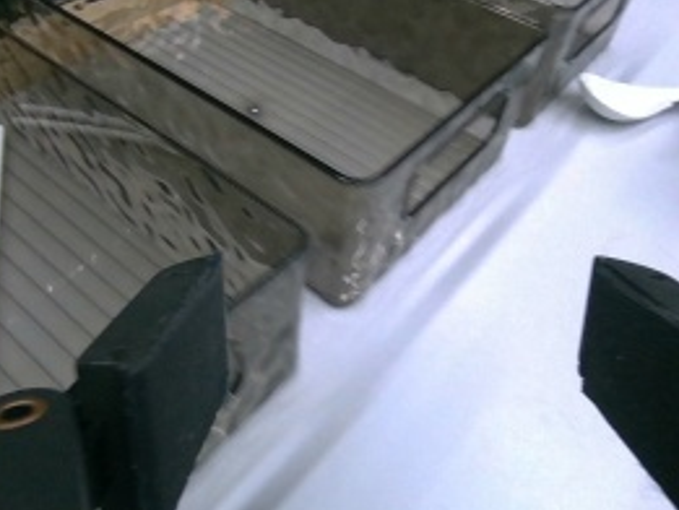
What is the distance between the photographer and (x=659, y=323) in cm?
7.6

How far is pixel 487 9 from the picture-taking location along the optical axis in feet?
0.98

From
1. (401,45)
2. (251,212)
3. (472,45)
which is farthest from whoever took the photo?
(401,45)

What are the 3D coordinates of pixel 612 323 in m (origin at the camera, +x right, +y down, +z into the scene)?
(0.043, 0.011, 0.087)

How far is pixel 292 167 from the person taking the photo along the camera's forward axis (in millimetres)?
207

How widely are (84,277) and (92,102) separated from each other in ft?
0.25

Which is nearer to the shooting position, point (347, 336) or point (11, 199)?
point (347, 336)

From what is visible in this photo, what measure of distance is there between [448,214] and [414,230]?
0.04m

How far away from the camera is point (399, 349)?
240 millimetres

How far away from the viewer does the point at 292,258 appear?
0.561 feet

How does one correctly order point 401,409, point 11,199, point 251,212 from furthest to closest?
point 11,199, point 401,409, point 251,212

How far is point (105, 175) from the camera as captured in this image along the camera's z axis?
25.6cm

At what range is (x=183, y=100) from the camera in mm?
226

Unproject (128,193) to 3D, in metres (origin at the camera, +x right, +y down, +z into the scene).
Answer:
(-0.092, -0.027, 0.251)

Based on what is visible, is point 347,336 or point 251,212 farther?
point 347,336

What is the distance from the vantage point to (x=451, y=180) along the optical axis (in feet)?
0.87

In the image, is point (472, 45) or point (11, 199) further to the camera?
point (472, 45)

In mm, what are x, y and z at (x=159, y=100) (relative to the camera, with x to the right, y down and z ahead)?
(-74, -64, 235)

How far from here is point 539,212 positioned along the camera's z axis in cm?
29.8

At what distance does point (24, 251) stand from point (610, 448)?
0.860ft

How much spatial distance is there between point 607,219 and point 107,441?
0.29 m

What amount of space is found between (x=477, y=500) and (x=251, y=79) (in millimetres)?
272

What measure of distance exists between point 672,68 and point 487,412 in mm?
319
